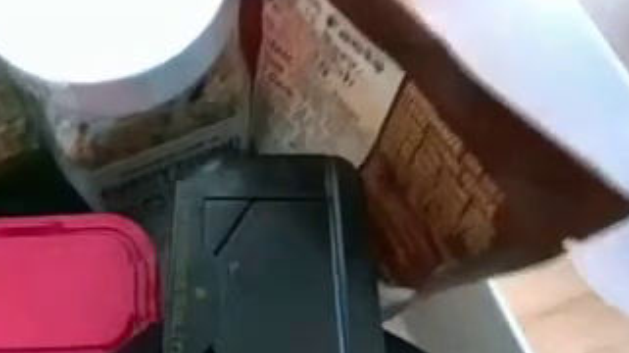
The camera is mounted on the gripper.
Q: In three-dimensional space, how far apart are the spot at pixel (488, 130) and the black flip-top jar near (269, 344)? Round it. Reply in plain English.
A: Between the spot at pixel (488, 130) and the black flip-top jar near (269, 344), the distance is 0.04 m.
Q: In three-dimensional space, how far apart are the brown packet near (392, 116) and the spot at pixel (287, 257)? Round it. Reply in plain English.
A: Between the brown packet near (392, 116) and the spot at pixel (287, 257), the distance is 0.03 m.
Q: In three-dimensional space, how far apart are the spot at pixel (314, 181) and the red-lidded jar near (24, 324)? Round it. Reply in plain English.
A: Between the spot at pixel (314, 181) and the red-lidded jar near (24, 324), the distance is 0.06 m.
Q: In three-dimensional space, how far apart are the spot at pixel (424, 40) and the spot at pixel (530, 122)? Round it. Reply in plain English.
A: Between the spot at pixel (424, 40) and the spot at pixel (530, 122), the distance is 0.02 m.
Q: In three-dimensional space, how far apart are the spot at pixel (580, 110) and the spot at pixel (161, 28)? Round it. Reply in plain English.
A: Between the spot at pixel (580, 110) and the spot at pixel (161, 28), the distance is 0.12 m.
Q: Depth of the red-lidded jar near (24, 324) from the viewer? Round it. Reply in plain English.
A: The red-lidded jar near (24, 324) has a depth from the camera of 0.10 m.
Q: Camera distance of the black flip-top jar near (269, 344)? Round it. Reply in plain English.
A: The picture puts the black flip-top jar near (269, 344) at a depth of 0.08 m.
